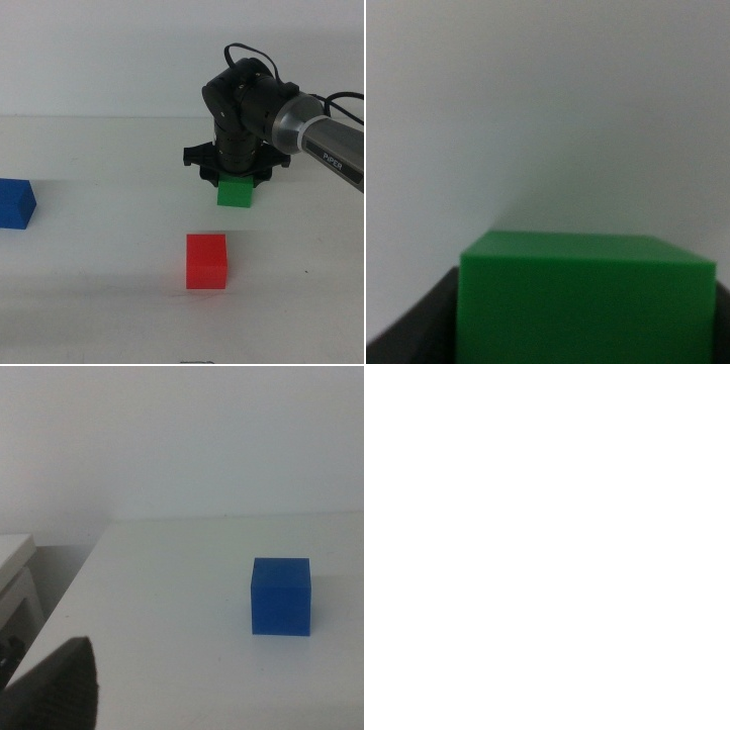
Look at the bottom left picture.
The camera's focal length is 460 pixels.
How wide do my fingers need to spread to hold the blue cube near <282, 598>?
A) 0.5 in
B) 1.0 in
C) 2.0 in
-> C)
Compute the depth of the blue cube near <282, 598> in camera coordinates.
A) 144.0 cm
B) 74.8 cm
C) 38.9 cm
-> C)
